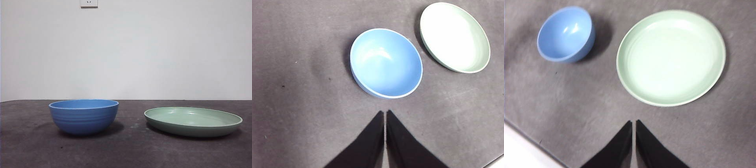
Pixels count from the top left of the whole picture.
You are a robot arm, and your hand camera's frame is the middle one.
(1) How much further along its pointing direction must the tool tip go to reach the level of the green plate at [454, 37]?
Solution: 40.7 cm ahead.
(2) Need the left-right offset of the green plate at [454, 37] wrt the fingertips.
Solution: Probably 17.8 cm right.
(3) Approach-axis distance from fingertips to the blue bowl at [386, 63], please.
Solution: That'd be 27.2 cm.
